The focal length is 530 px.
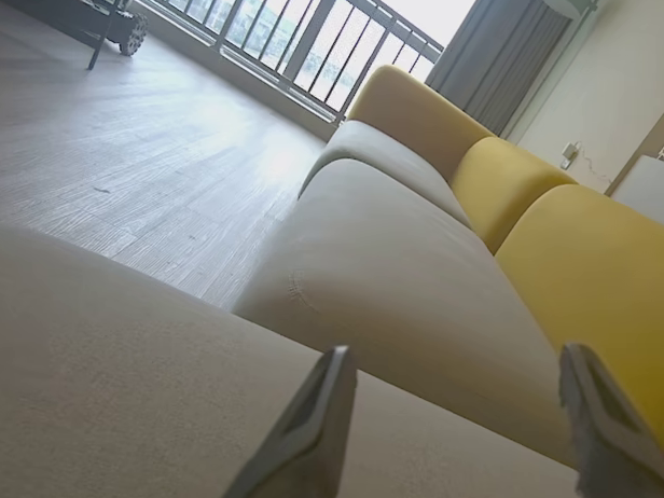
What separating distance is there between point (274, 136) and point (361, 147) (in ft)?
4.200

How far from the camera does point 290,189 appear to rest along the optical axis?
7.676ft

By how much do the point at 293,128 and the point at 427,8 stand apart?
125.4 cm

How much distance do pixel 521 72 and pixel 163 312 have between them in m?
3.679

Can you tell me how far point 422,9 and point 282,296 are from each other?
3.572m

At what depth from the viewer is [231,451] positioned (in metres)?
0.305

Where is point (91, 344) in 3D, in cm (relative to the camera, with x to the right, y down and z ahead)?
(-14.1, 5.8, 34.6)

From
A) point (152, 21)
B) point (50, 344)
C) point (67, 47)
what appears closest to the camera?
point (50, 344)

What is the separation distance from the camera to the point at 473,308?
84.0 centimetres

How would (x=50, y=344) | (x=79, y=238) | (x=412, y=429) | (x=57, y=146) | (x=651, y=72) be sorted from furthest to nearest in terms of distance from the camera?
(x=651, y=72)
(x=57, y=146)
(x=79, y=238)
(x=412, y=429)
(x=50, y=344)

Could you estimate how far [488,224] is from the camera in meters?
1.829

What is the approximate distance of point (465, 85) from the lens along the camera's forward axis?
11.989ft

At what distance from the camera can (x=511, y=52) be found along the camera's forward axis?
11.655ft

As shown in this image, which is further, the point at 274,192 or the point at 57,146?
the point at 274,192

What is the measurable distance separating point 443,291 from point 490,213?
113.5 centimetres

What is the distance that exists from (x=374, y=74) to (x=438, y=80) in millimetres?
965

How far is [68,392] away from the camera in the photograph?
0.300 metres

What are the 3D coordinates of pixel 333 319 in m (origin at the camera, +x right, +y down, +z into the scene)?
(0.003, 0.085, 0.647)

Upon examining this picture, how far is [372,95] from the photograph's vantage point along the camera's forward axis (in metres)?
2.871

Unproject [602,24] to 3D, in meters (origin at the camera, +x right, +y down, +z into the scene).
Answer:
(1.499, -1.280, 2.858)

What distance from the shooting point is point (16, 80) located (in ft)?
5.988

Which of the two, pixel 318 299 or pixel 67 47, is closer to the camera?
pixel 318 299

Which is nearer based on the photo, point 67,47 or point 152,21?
point 67,47
